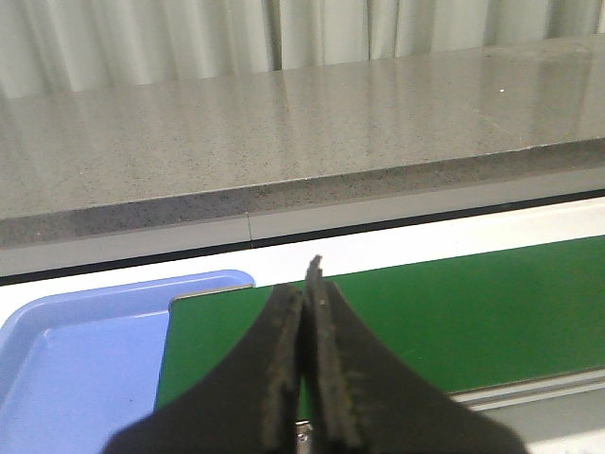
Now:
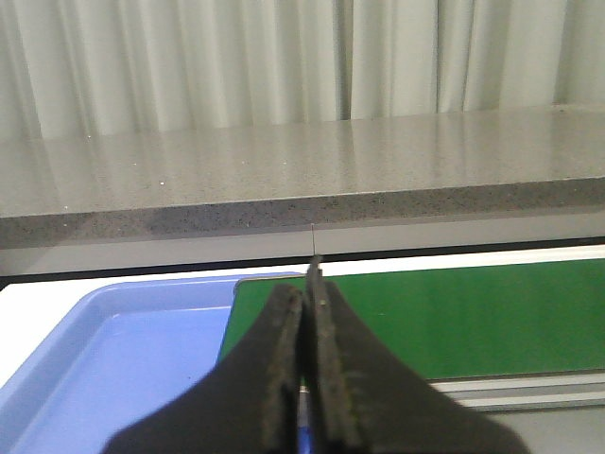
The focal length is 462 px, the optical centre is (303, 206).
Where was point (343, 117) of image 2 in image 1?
[275, 67]
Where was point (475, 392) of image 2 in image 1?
hidden
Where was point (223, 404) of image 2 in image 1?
on the gripper
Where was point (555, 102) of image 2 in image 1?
[484, 44]
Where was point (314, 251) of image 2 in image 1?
[251, 235]
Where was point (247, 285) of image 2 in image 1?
[181, 303]
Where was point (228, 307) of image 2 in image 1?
[166, 312]
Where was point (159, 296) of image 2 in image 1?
[91, 308]
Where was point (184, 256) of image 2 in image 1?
[115, 254]
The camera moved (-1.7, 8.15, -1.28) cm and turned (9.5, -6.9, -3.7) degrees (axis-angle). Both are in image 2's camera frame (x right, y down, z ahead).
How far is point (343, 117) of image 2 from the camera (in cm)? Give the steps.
In image 1: (275, 67)
Lens distortion: small
With the camera's turn undone = (275, 67) rotated by (-9.5, 6.9, 3.7) degrees = (337, 148)
Disparity in y = 148 − 117 = 31 px
Pixels from centre = 148 − 206 = -58 px
Depth = (focal length × move down − pixels from centre × move ahead) ÷ disparity = (462 × 8.15 − (-58) × (-1.28)) ÷ 31 = (3765.3 − 74.24) ÷ 31 = 3691.06 ÷ 31 = 119.1 cm
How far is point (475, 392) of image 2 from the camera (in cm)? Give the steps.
In image 1: hidden, so can't triangulate
Depth ≈ 29.6 cm
